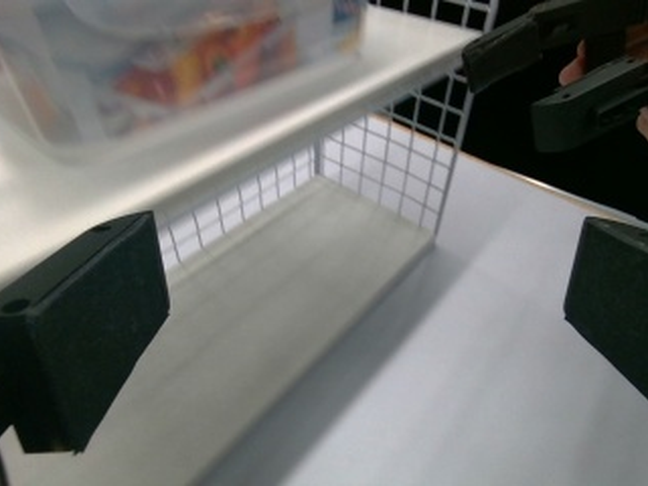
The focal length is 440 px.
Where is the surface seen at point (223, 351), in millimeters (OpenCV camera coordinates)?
(-74, 80, 326)

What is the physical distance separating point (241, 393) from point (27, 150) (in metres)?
0.198

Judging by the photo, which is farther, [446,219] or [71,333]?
[446,219]

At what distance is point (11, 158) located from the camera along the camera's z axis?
17.0 centimetres

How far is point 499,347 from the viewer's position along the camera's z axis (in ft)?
1.153

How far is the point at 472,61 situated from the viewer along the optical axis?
0.723ft

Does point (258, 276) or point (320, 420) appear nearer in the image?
point (320, 420)

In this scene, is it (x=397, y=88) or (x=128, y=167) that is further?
(x=397, y=88)

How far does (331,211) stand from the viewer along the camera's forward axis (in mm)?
447

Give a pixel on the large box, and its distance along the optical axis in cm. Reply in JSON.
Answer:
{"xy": [158, 51], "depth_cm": 16.4}

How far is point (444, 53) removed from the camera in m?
0.271

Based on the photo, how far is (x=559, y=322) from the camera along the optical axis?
0.372 m

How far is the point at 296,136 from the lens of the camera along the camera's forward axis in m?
0.197

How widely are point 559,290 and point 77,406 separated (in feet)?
1.378

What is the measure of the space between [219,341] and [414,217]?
24.4cm

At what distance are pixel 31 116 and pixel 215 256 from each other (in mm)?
245

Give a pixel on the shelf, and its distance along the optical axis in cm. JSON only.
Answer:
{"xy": [211, 130], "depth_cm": 19.0}

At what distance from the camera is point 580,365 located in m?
0.342

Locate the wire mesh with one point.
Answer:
(383, 160)

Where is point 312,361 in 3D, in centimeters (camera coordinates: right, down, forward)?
(-0.8, 8.7, 32.3)
